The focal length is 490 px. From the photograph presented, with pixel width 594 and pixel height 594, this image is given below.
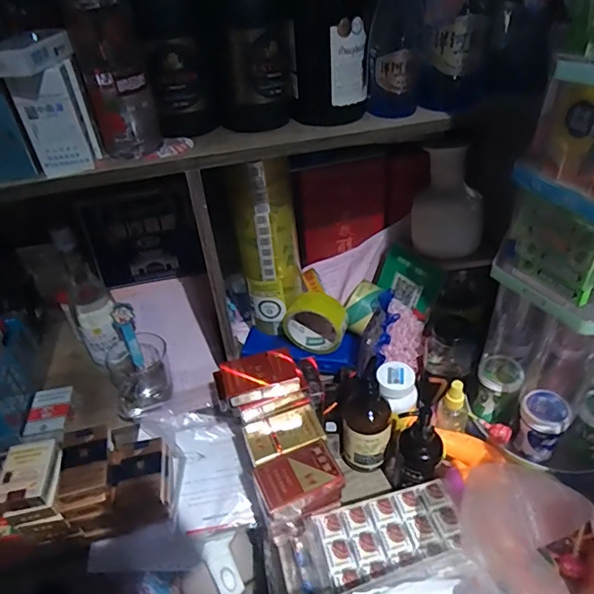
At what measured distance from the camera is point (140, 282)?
84.7 cm

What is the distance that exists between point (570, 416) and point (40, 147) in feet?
2.107

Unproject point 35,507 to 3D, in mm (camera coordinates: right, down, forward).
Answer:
(-292, 235, 543)

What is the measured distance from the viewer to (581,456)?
0.590 metres

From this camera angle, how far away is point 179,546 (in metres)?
0.600

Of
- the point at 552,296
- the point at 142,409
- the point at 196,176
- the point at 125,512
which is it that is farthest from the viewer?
the point at 142,409

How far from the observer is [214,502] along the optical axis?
62.2 centimetres

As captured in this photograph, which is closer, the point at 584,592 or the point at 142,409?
the point at 584,592

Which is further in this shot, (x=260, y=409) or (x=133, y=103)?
(x=260, y=409)

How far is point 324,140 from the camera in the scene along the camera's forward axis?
53.7 centimetres

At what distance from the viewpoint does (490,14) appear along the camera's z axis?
0.502 meters

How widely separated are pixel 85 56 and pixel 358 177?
40.6 centimetres

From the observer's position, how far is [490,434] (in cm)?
62.6

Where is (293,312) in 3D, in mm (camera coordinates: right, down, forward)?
(-5, 23, 724)

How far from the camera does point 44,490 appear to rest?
54.9 centimetres

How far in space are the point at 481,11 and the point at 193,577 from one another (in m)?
0.818

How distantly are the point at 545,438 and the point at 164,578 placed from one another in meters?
0.580

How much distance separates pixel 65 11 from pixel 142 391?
483mm

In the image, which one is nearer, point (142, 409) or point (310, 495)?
point (310, 495)

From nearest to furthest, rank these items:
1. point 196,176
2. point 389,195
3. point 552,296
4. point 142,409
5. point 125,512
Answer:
point 552,296 → point 196,176 → point 125,512 → point 142,409 → point 389,195

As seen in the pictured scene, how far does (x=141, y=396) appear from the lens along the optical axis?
713 mm

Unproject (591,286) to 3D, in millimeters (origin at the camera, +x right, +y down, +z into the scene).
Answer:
(270, -10, 446)

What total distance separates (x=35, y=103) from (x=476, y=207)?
557mm
